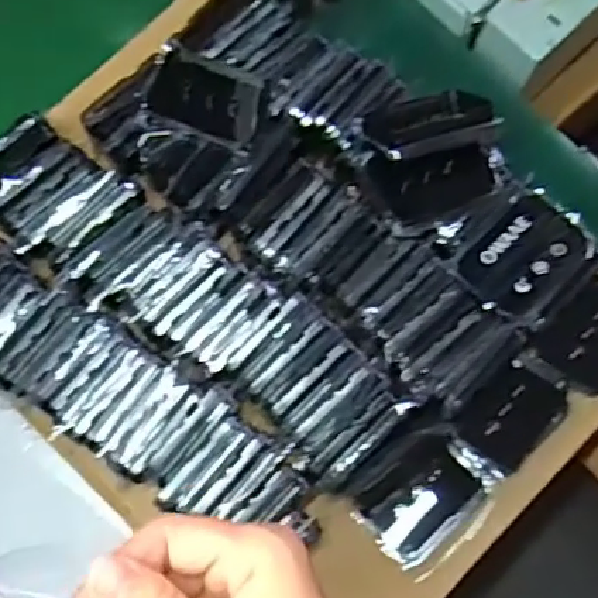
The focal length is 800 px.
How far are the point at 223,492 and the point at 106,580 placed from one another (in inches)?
10.07

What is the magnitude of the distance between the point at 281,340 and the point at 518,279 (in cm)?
17.3

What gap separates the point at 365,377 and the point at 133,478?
17.5cm

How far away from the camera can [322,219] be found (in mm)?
594

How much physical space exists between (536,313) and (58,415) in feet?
1.115

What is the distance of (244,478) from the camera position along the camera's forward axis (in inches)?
21.47

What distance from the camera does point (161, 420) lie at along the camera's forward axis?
1.823ft

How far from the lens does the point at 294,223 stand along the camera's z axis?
593 millimetres

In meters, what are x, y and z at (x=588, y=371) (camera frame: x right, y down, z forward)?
(0.218, 0.055, 0.597)

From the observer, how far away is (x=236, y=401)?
0.564 m

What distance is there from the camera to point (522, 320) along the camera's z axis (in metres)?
0.562

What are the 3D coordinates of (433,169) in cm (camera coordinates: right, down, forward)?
(9.9, -9.4, 58.9)

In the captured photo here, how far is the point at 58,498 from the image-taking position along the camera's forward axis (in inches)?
25.16

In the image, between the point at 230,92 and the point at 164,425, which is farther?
the point at 230,92

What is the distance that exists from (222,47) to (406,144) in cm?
16.9

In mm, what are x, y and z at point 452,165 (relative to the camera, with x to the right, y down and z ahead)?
(113, -98, 592)

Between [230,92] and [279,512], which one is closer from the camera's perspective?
[279,512]

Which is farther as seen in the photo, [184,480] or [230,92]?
[230,92]

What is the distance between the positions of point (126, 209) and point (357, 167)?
6.84 inches

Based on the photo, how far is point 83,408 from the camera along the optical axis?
55.4 centimetres

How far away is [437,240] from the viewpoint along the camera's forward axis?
58.4 cm
